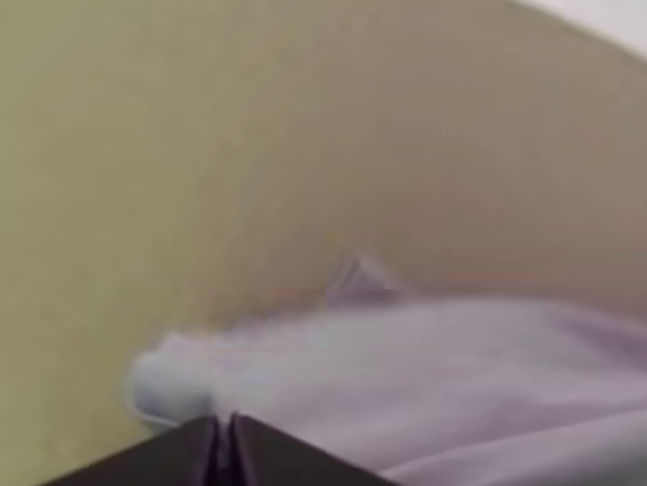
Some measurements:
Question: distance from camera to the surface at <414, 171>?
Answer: About 34 cm.

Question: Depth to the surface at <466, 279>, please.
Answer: About 32 cm.

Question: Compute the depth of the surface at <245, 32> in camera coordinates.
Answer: About 34 cm.

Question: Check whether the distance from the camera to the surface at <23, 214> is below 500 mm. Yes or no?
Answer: Yes.

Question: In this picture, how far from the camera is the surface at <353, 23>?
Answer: About 38 cm.

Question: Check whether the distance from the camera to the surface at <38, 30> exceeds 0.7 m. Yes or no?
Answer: No.

